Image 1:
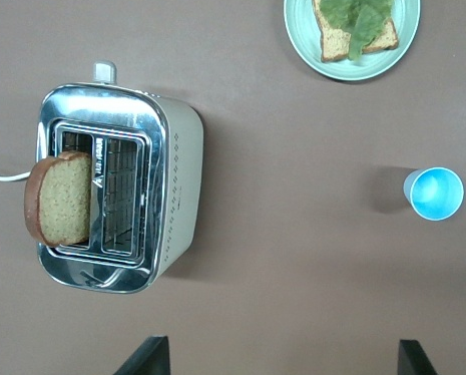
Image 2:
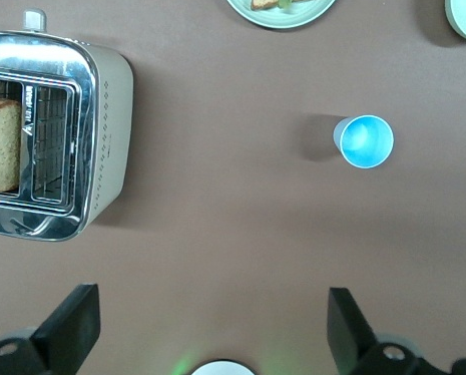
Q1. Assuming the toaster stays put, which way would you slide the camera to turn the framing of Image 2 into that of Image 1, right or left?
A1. left

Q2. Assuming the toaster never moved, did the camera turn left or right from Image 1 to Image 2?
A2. right

